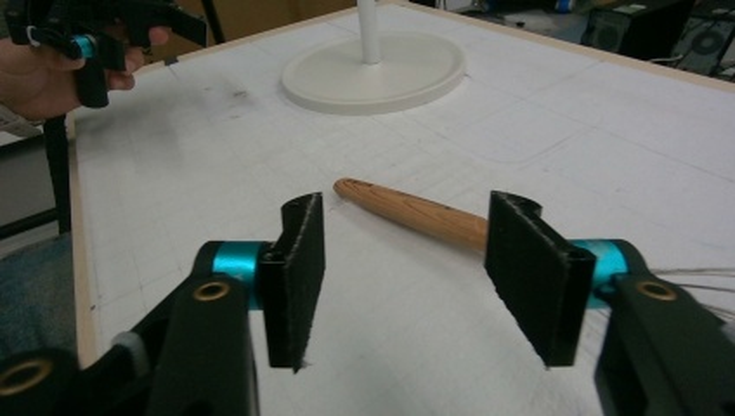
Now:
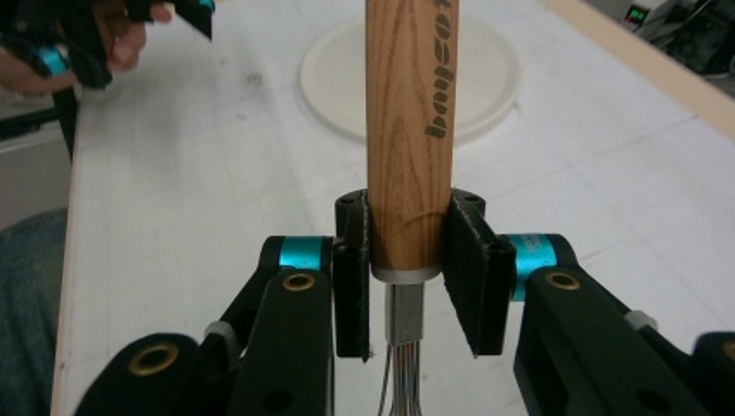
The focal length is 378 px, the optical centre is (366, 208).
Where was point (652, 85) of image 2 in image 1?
[564, 49]
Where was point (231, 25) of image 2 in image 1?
[209, 68]
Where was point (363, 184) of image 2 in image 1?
[356, 136]
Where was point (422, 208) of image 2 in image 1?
moved
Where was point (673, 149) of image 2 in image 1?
[595, 78]
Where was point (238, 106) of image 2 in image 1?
[229, 111]
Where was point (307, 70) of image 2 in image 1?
[287, 78]
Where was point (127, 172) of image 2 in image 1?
[132, 167]
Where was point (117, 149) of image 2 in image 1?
[118, 155]
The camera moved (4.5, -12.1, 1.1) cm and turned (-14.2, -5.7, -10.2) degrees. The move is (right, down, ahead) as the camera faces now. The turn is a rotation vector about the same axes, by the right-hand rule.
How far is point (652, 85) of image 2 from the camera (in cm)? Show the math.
In image 1: (564, 49)
Lens distortion: small
Without the rotation = (564, 49) rotated by (14.2, 5.7, 10.2) degrees = (690, -40)
Disparity in y = -40 - 85 = -125 px
Pixels from centre = -40 - 208 = -248 px
Depth = (focal length × move down - pixels from centre × move ahead) / disparity = (378 × (-12.1) - (-248) × 1.1) / (-125) = (-4573.8 - (-272.8)) / (-125) = -4301 / (-125) = 34.4 cm
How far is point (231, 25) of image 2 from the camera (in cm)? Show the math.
In image 1: (209, 68)
Lens distortion: small
Without the rotation = (209, 68) rotated by (14.2, 5.7, 10.2) degrees = (271, -71)
Disparity in y = -71 - 25 = -96 px
Pixels from centre = -71 - 208 = -279 px
Depth = (focal length × move down - pixels from centre × move ahead) / disparity = (378 × (-12.1) - (-279) × 1.1) / (-96) = (-4573.8 - (-306.9)) / (-96) = -4266.9 / (-96) = 44.4 cm
